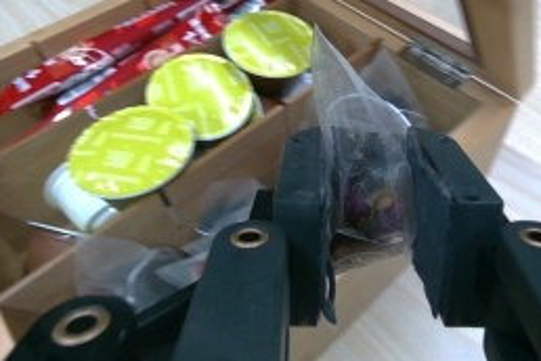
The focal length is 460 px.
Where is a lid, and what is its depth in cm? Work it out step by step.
Position in the image: (131, 150)
Edges: (70, 172), (191, 132)
Apparent size = √((191 − 70)² + (172 − 132)²) = 127 px
True size ≈ 5.2 cm
Depth = focal length × true size / apparent size = 460 × 5.2 / 127 = 18.8 cm
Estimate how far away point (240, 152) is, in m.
0.214
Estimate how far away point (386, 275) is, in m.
0.223
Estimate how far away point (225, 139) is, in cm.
22.9
